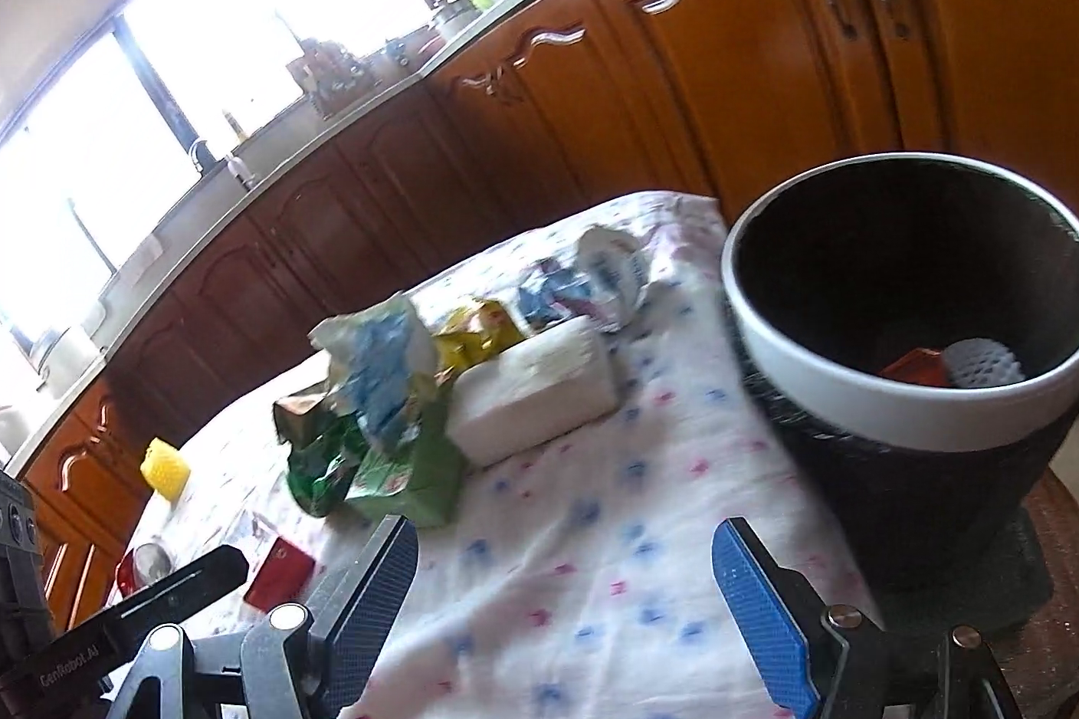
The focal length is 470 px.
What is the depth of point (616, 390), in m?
0.224
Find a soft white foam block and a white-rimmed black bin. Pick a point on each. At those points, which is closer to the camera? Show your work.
Soft white foam block: pixel (549, 383), depth ≈ 20.6 cm
White-rimmed black bin: pixel (872, 258), depth ≈ 25.4 cm
Depths: 20.6 < 25.4
Closer to the camera: soft white foam block
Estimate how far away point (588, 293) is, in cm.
24.4
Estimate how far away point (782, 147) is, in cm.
59.9
